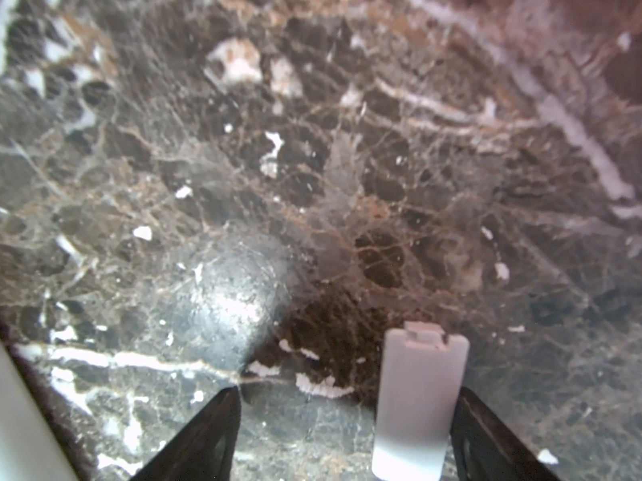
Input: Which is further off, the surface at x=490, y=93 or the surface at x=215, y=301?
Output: the surface at x=215, y=301
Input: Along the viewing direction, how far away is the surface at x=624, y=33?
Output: about 67 mm
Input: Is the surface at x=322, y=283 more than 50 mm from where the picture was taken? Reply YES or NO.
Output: YES
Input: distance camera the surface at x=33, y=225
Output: about 101 mm
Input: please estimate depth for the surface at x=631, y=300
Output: about 77 mm
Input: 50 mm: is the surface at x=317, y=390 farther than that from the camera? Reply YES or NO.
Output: YES
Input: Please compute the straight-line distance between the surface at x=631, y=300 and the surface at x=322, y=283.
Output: about 99 mm
